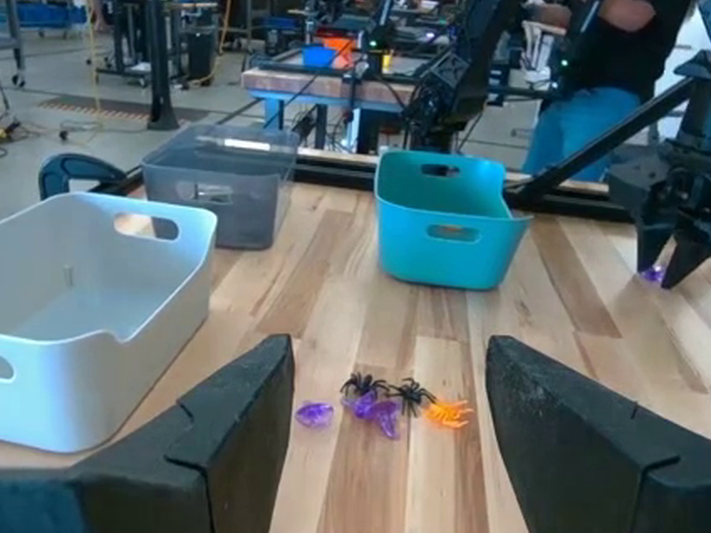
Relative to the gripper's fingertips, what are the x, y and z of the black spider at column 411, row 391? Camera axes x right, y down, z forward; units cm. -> 3.5, 6.4, 26.4
